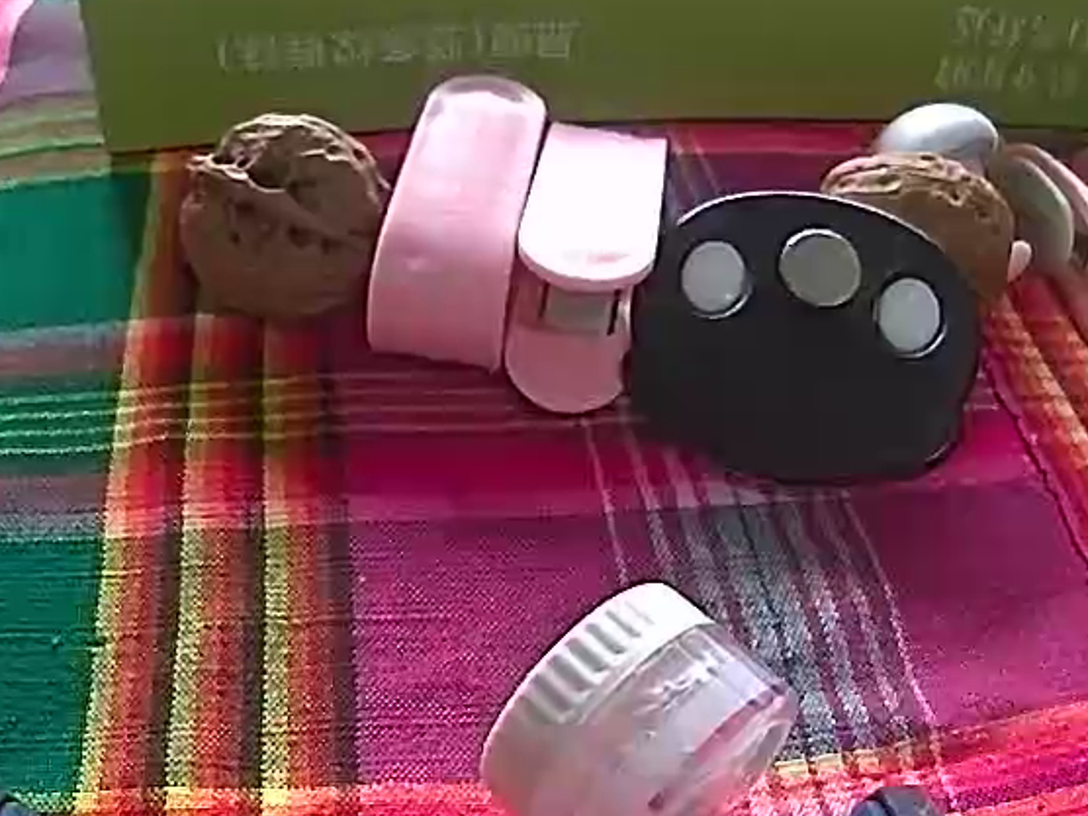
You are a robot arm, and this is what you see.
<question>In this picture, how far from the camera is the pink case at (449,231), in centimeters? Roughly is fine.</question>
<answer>The depth is 15cm.</answer>
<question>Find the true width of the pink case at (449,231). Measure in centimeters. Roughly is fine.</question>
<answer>Around 2cm, I'd say.</answer>
